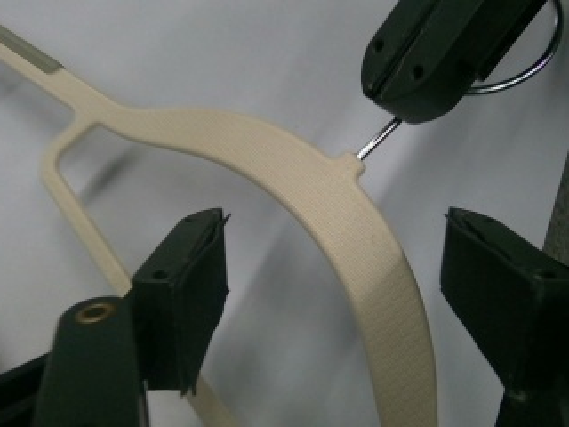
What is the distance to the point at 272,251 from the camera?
137mm

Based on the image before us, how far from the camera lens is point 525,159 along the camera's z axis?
0.514 ft

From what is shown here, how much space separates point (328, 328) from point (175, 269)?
7.0 centimetres

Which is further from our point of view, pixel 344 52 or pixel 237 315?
pixel 344 52

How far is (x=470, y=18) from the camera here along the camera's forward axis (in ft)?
0.27

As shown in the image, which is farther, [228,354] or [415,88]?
[228,354]

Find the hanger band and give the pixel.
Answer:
(336, 205)

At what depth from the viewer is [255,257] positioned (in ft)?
0.45

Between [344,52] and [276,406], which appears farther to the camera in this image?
[344,52]

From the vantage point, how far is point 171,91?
0.17 meters

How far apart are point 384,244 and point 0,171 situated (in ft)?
0.48

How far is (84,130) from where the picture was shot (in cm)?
15.1

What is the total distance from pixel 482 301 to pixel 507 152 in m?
0.11

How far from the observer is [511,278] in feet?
0.22

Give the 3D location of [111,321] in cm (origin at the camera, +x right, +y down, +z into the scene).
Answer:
(-2.8, 1.8, 6.3)

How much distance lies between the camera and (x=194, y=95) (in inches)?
6.67

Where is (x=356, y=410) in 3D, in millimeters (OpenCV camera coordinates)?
(21, 58, 113)

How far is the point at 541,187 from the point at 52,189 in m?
0.19
